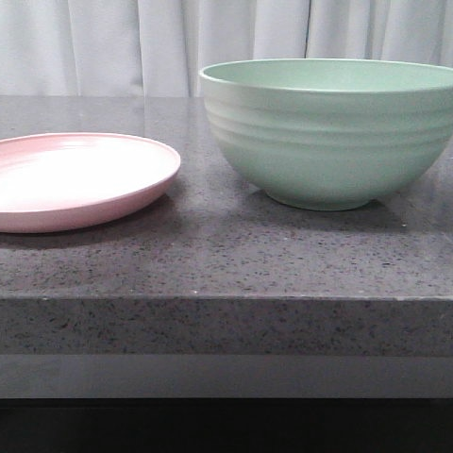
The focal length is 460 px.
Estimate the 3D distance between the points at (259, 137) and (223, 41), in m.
0.56
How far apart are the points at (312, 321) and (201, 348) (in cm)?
6.4
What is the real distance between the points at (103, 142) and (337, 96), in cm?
26.0
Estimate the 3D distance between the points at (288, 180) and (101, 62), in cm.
61.2
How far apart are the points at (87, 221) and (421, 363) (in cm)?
23.0
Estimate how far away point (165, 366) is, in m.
0.29
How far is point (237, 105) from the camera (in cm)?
30.0
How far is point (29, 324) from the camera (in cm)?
25.7
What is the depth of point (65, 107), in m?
0.85
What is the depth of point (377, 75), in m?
0.42
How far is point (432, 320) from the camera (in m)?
0.25
